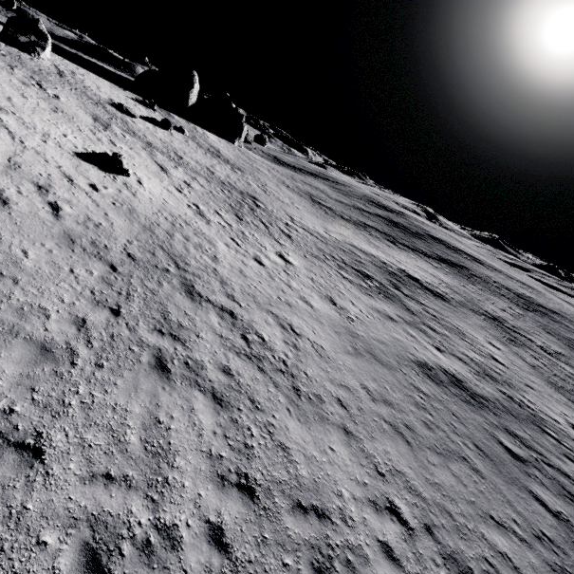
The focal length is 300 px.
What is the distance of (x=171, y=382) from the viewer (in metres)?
7.84

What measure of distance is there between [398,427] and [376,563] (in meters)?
4.85

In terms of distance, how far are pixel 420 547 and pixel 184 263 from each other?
11951 millimetres

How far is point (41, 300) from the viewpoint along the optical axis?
7684mm

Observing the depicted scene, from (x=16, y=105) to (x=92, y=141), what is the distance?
3.68 meters

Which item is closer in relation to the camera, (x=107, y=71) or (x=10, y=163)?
(x=10, y=163)

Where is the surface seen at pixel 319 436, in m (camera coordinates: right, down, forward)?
(0.93, 4.32, 8.88)

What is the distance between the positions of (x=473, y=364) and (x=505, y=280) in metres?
43.1

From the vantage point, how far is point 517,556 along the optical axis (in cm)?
870

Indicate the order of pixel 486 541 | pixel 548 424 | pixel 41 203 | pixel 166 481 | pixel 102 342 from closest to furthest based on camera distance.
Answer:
1. pixel 166 481
2. pixel 102 342
3. pixel 486 541
4. pixel 41 203
5. pixel 548 424

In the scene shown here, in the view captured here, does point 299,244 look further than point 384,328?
Yes

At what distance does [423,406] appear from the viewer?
13.0m

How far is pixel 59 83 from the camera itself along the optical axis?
951 inches

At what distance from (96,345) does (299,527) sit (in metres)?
6.27

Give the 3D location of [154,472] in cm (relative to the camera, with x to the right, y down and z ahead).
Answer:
(-262, 363, 602)

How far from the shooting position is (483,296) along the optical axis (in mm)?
38583

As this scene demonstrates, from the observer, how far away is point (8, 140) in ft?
42.2

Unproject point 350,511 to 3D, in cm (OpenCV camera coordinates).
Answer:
(153, 540, 745)

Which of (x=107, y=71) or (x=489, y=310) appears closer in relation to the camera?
(x=489, y=310)

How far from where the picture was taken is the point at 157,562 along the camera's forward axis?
5014mm

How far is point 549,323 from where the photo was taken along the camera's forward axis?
39190 millimetres

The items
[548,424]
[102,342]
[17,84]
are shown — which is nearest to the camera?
[102,342]

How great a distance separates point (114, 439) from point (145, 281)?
5.75m
